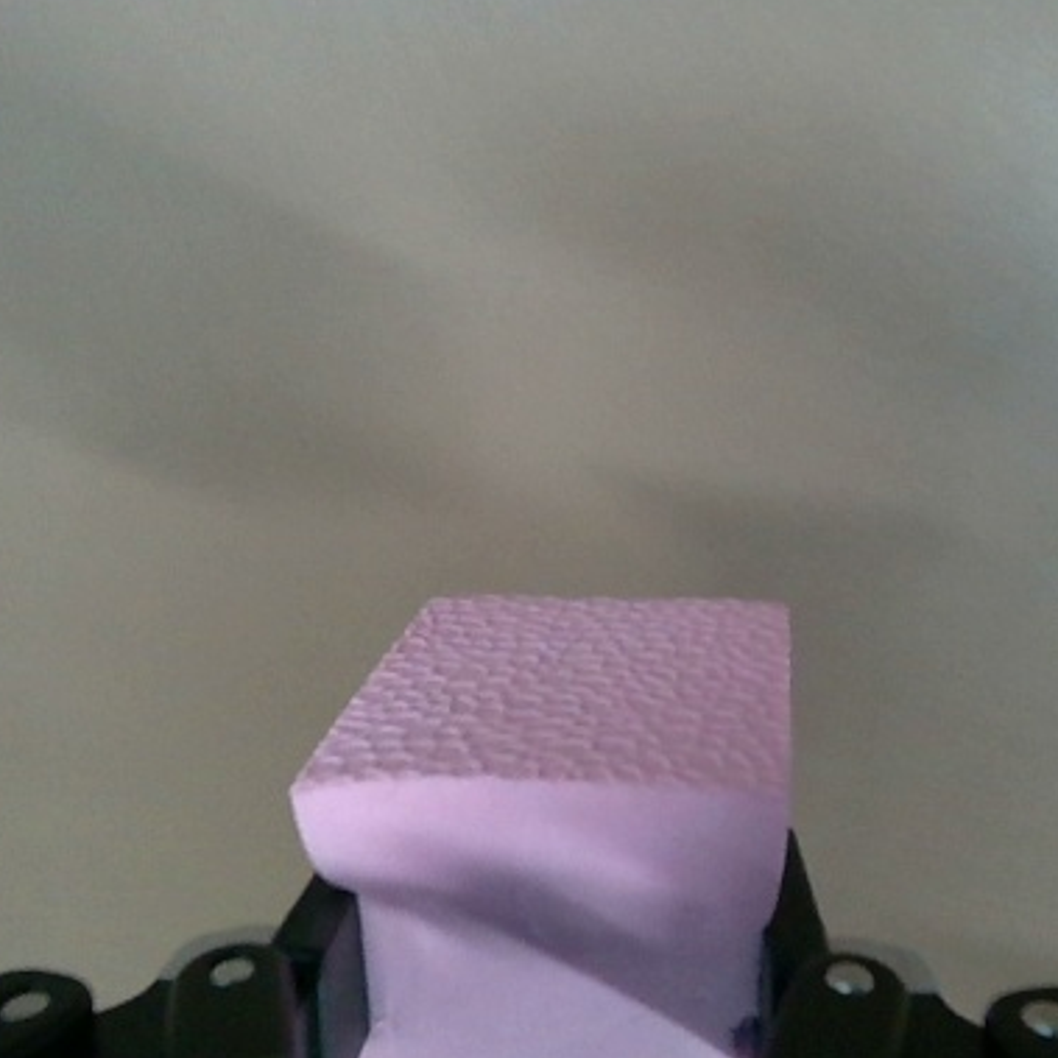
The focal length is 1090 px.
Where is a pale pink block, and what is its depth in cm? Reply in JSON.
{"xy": [545, 796], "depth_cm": 12.6}
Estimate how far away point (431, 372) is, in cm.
29.1
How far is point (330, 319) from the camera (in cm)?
28.4
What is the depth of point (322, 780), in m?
0.130
